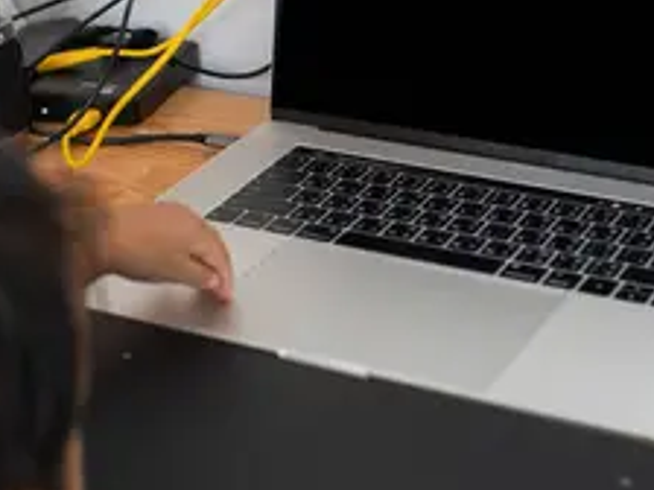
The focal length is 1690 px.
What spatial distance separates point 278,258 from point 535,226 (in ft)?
0.50

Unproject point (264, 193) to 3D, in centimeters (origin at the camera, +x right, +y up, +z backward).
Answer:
(-4, 3, -105)

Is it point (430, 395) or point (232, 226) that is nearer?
point (430, 395)

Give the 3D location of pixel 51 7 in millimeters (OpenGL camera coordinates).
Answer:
(-213, 184, -1306)

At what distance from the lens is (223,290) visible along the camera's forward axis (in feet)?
3.07

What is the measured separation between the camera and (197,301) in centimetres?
94

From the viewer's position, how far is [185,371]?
876mm

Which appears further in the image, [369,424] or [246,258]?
[246,258]

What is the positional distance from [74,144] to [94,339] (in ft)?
0.97

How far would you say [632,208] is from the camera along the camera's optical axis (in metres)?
1.00

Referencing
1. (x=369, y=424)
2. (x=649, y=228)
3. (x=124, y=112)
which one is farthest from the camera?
(x=124, y=112)

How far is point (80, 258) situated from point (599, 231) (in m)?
0.39

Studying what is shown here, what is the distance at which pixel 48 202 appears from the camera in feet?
2.19

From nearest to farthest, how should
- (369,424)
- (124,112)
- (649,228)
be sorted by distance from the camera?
1. (369,424)
2. (649,228)
3. (124,112)

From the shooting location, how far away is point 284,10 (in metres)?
1.12

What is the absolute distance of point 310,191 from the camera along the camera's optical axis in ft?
3.44

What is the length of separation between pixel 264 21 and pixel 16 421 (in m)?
0.68

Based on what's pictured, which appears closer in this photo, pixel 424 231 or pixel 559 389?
pixel 559 389

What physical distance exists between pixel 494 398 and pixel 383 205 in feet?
0.71

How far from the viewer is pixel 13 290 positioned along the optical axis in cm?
61

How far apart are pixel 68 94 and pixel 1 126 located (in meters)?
0.05

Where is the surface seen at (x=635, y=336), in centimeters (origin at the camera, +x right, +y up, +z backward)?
(16, -5, -88)

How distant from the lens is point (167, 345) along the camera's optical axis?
35.4 inches
